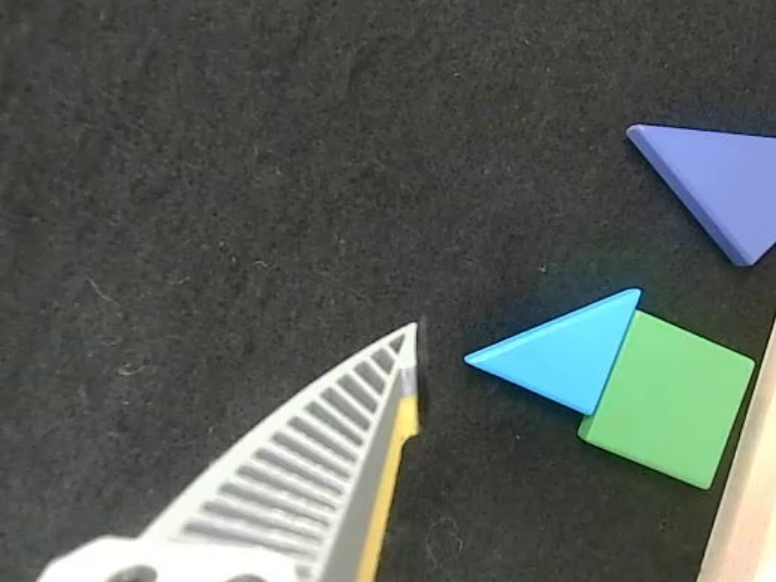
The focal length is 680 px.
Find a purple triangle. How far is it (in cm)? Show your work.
Location: (748, 181)
Edge pixels: (733, 262), (746, 135)
Span in the image = √((746 - 733)² + (262 - 135)²) = 128 px
True span ≈ 3.3 cm
Depth = focal length · true span / span in the image = 680 · 3.3 / 128 = 17.5 cm
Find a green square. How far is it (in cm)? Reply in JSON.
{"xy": [670, 399], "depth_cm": 16.7}
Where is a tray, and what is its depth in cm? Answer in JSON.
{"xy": [763, 442], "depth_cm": 17.6}
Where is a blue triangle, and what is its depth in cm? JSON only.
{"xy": [560, 349], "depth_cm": 16.4}
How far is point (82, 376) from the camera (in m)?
0.156
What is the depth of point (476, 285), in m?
0.170
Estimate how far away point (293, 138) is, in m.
0.165
